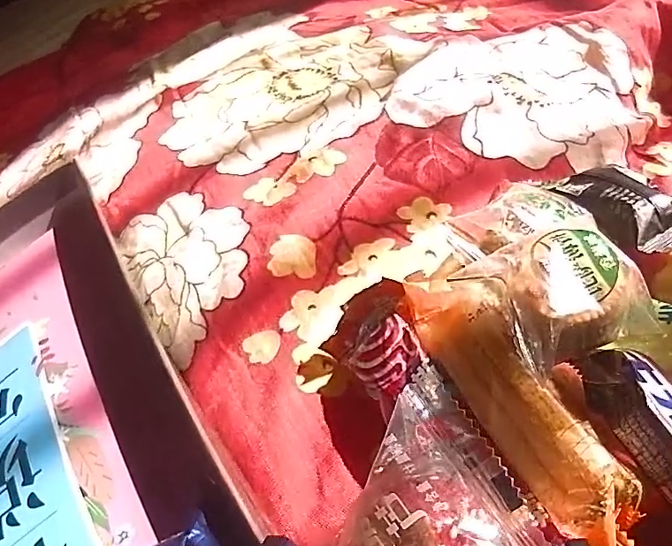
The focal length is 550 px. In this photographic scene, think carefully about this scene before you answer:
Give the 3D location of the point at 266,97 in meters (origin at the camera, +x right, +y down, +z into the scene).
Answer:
(-0.045, -0.109, 0.325)

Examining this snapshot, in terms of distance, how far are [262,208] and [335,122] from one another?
67mm

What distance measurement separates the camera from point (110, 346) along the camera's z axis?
0.22 meters

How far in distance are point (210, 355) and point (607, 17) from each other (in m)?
0.29

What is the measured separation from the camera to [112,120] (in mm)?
360

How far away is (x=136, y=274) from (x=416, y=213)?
5.32 inches

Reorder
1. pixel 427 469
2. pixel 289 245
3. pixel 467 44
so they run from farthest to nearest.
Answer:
pixel 467 44, pixel 289 245, pixel 427 469

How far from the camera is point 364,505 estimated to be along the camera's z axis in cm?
12.2

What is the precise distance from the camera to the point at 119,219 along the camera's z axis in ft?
0.95

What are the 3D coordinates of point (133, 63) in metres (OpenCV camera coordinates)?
(-0.187, -0.197, 0.450)

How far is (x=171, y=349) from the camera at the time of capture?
21.9 cm

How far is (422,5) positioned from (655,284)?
1.070ft

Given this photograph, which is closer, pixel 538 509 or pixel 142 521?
pixel 538 509

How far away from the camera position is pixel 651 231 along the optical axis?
0.18 m

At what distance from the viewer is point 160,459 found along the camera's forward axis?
0.593 ft

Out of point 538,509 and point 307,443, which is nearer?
point 538,509

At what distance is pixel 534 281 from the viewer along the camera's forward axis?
143 millimetres

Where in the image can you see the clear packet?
(433, 535)
